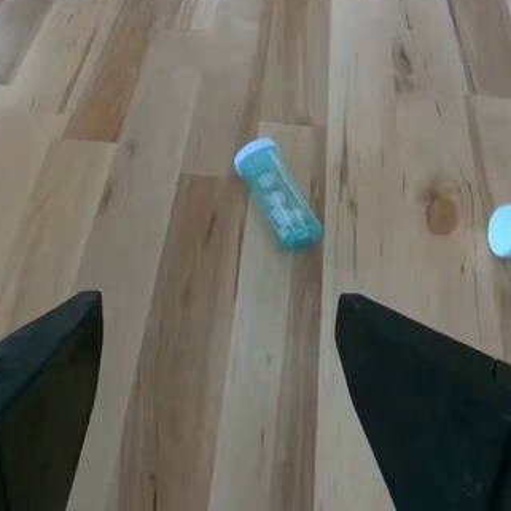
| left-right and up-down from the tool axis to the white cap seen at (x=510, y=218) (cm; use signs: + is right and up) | 16, -3 |
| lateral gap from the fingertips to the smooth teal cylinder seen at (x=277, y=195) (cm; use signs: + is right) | 4 |
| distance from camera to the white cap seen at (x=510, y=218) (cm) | 27 |
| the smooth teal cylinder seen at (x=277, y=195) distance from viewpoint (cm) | 29 |
